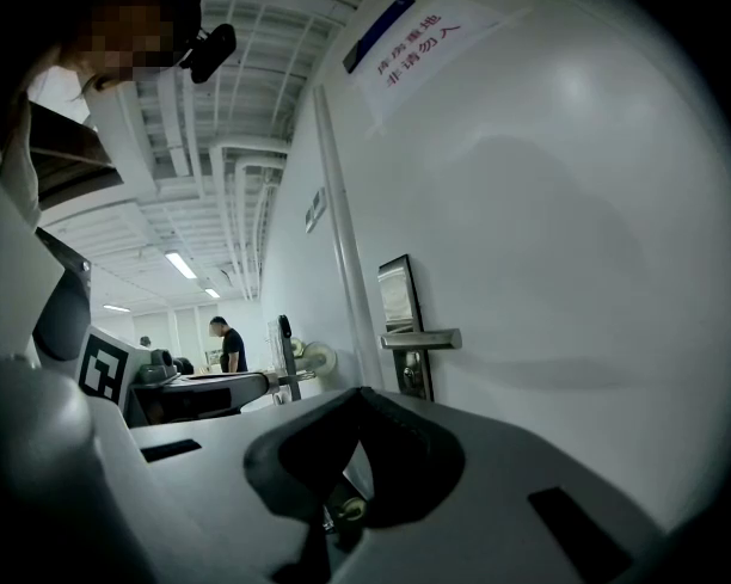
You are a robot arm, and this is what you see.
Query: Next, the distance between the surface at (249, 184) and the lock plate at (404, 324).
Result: 1708 mm
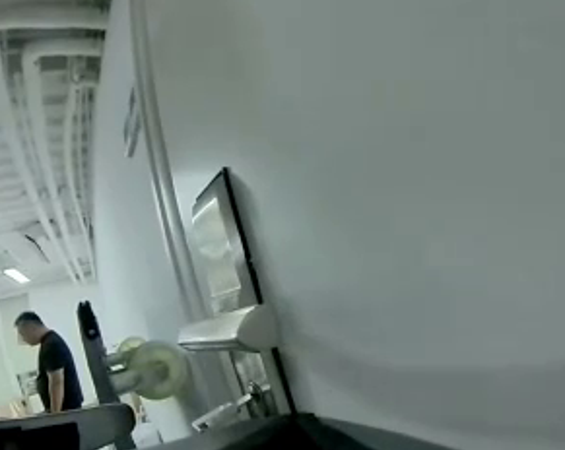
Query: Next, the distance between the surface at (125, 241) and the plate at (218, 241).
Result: 832 mm
